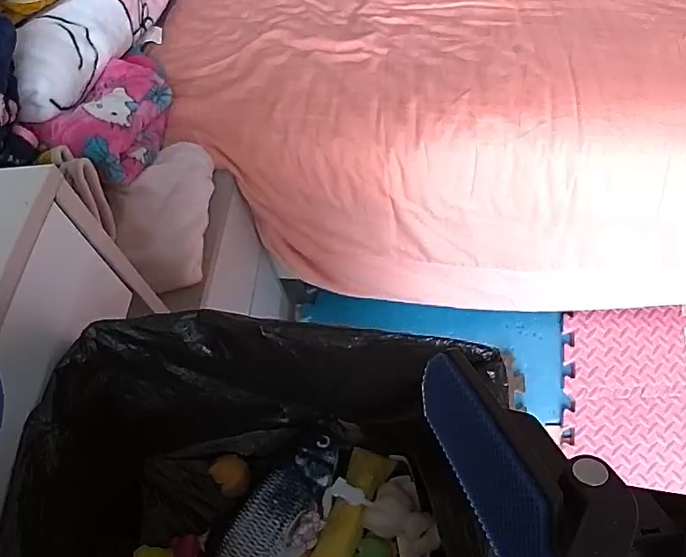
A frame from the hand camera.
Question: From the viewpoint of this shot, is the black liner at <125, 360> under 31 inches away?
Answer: Yep

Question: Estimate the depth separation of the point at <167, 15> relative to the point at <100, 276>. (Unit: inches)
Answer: 19.5 inches

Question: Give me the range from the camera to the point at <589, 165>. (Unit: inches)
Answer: 27.7 inches

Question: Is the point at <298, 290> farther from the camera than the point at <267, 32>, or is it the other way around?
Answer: The point at <298, 290>

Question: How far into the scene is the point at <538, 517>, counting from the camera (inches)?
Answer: 3.0 inches

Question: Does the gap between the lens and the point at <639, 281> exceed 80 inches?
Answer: Nope

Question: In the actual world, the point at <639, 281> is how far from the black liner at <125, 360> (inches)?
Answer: 33.3 inches

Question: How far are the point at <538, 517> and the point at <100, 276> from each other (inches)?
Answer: 17.2 inches

